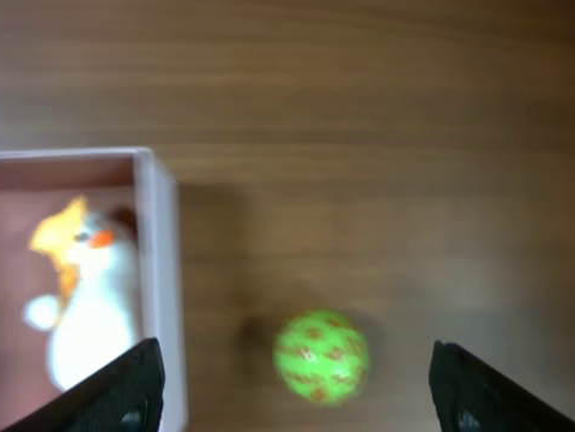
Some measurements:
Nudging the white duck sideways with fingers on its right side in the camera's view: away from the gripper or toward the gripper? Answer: away from the gripper
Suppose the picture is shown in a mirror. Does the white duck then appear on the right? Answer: yes
